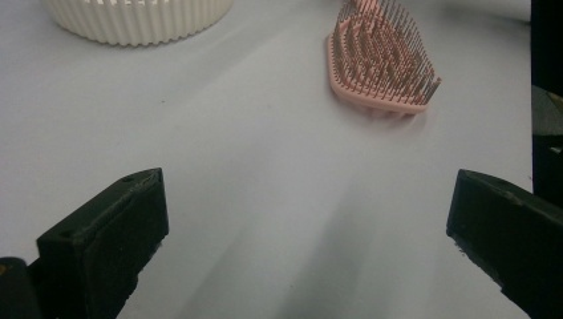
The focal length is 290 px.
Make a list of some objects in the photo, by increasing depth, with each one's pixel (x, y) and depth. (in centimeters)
white ribbed bowl: [134, 23], 18.7 cm
pink hair brush: [377, 57], 22.8 cm

